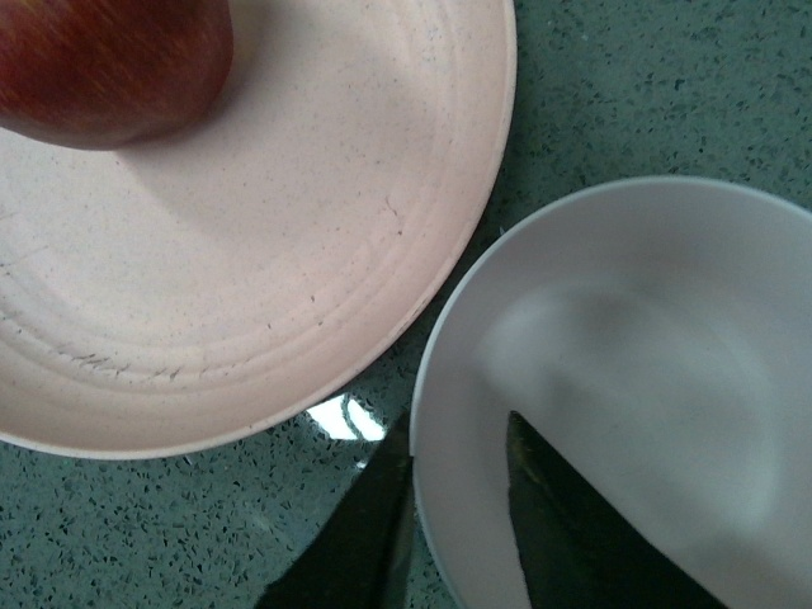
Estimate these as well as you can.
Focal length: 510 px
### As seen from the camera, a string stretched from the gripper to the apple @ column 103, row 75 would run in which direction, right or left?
left

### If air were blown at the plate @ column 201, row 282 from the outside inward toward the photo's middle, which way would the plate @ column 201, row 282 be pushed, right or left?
right

